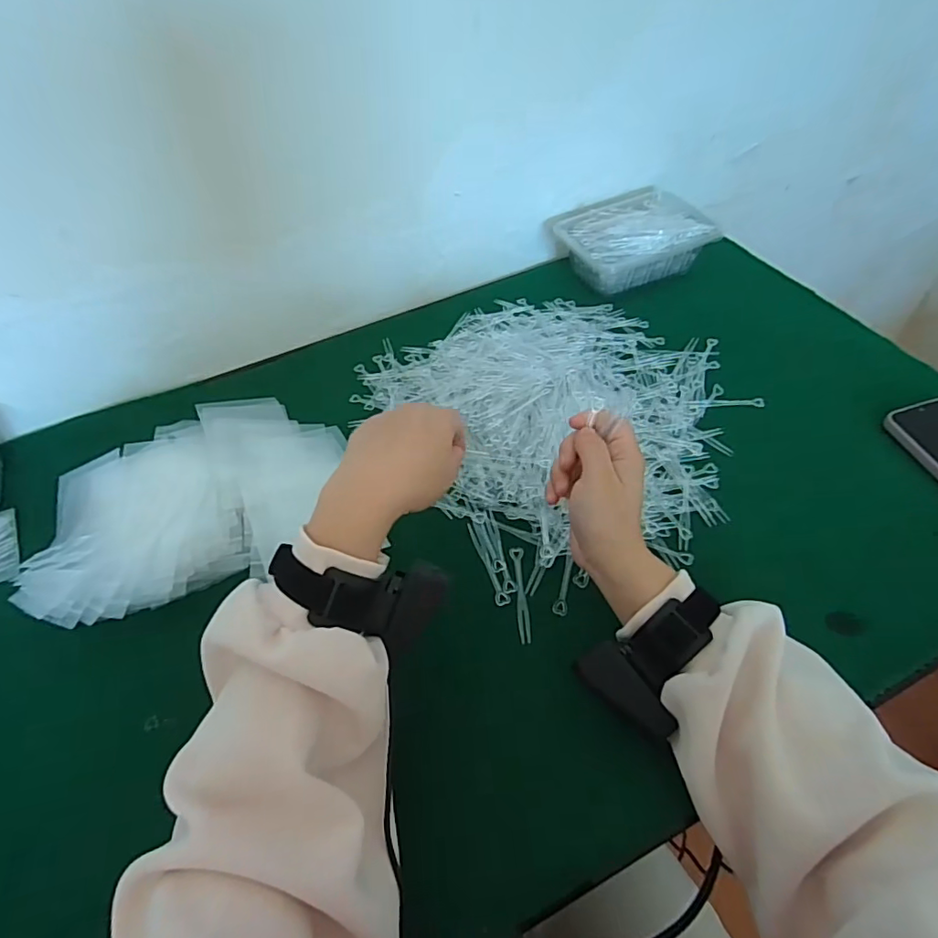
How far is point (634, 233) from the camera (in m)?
0.66
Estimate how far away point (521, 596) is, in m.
0.45
